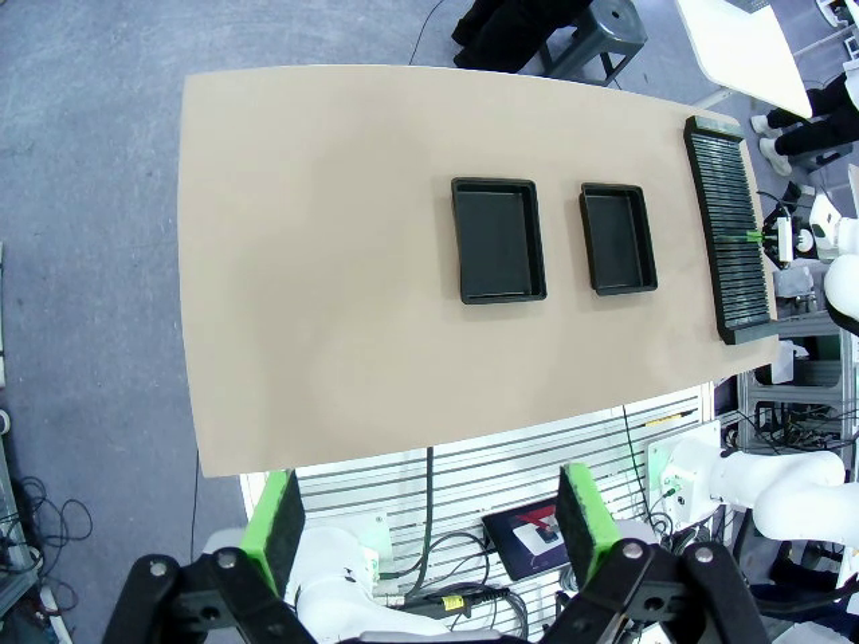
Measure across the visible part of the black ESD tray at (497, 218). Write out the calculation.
True size ~ 18.9 cm
Edge pixels: (493, 178), (504, 301)
Size in the image = sqrt((504 - 493)**2 + (301 - 178)**2) = 123 px
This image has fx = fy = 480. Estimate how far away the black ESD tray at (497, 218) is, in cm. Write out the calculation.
Distance = focal length * true size / size in the image = 480 * 18.9 / 123 = 73.8 cm
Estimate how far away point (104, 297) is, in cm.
130.5
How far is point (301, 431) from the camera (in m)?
0.64
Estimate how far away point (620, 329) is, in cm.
79.8
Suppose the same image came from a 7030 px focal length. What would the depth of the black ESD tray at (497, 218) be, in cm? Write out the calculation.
Distance = focal length * true size / size in the image = 7030 * 18.9 / 123 = 1080.2 cm
